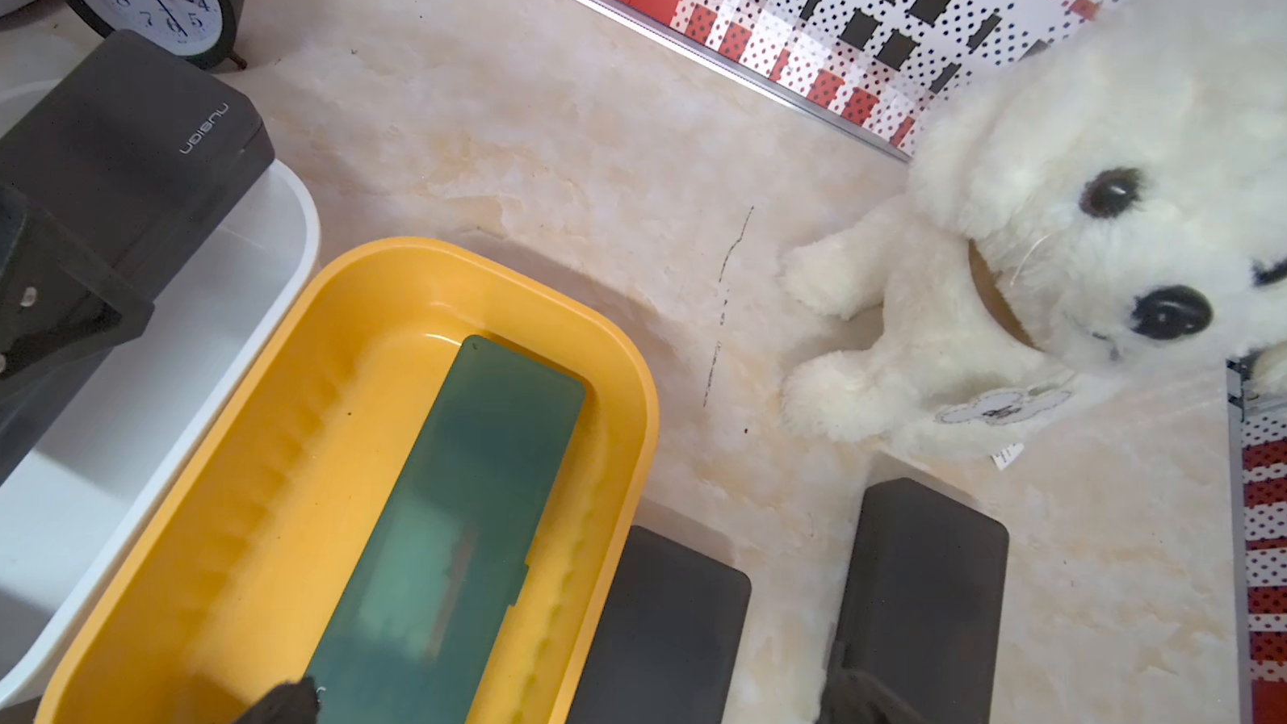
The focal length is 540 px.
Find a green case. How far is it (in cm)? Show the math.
Position in the image: (401, 656)
Edge pixels: (362, 556), (505, 613)
Span in the image = sqrt((505 - 362)^2 + (613 - 556)^2) = 154 px
Actual span ≈ 6.7 cm
Depth = focal length * actual span / span in the image = 540 * 6.7 / 154 = 23.5 cm
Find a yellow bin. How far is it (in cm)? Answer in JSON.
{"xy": [213, 613], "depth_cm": 24.1}
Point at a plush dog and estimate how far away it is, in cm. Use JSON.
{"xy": [1101, 246], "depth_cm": 17.3}
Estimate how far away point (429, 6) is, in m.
0.387
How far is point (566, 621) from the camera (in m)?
0.233
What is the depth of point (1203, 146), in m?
0.159
